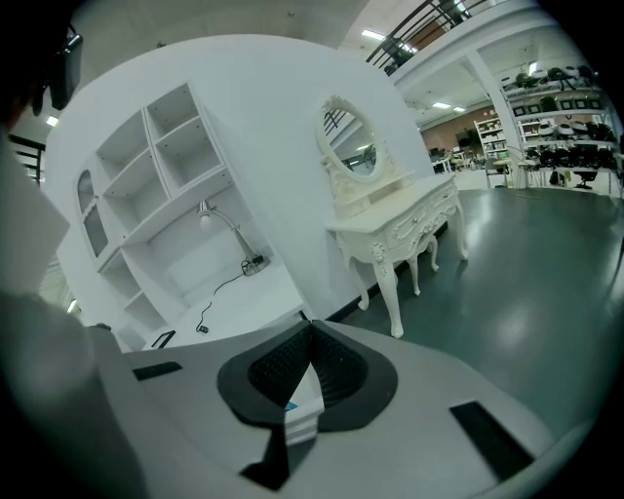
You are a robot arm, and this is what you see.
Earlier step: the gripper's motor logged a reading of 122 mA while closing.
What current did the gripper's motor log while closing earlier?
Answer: It logged 122 mA while closing.
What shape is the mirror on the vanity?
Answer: Oval
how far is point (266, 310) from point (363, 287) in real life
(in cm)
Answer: 86.8 centimetres
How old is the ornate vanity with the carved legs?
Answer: The photo can't show how old the vanity is.
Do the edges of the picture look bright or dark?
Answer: Dark, especially in the corners
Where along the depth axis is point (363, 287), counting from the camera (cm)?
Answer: 106.6 centimetres
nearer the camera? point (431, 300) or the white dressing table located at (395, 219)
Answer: The white dressing table located at (395, 219)
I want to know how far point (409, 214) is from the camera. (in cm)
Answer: 62.7 centimetres
